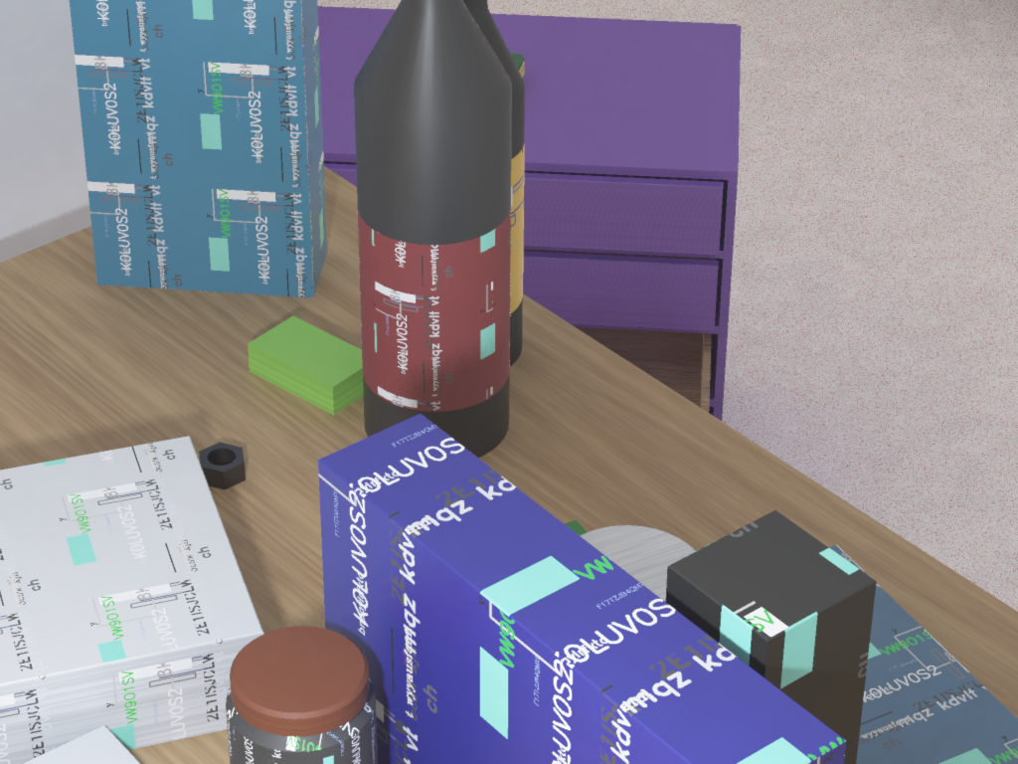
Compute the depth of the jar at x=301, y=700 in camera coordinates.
1.23 metres
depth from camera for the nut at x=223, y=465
1.57 metres
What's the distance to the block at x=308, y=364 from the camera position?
1.62 metres
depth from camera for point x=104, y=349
1.67 metres
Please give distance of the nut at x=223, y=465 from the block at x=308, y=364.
0.09 metres
